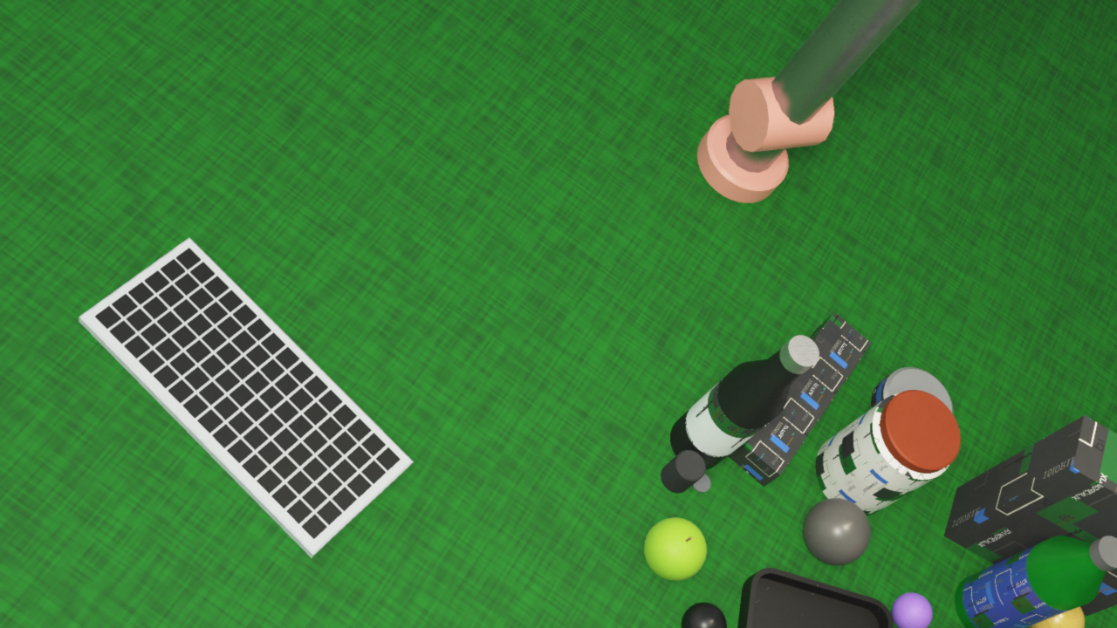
1. Say the depth of the jar at pixel column 889, row 451. Use m. No need to be exact. Digits only.
1.3
2. How far is the cylinder at pixel column 682, row 471 from me, looking through this camera? Use m. No need to be exact. Digits only.
1.4
3. Am I right that the jar at pixel column 889, row 451 is wider than 0.12 m? True or false?
false
